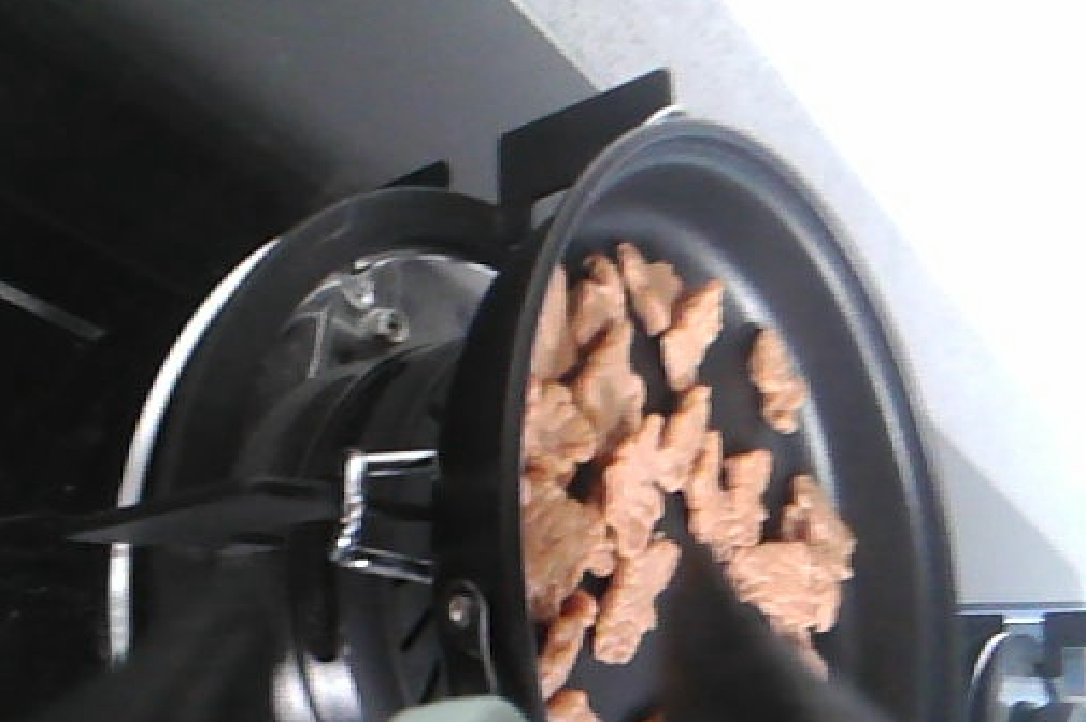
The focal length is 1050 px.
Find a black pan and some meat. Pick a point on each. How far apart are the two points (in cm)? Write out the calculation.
Black pan: pixel (699, 196), depth ≈ 22.1 cm
Meat: pixel (641, 574), depth ≈ 19.4 cm
Gap across the image ≈ 7.7 cm
Depth gap = 22.1 − 19.4 = 2.7 cm
Distance = √(gap across the image² + depth gap²) = √(7.7² + 2.7²) = 8.2 cm
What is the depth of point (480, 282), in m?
0.254
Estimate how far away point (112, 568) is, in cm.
18.5
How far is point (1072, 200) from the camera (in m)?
0.513
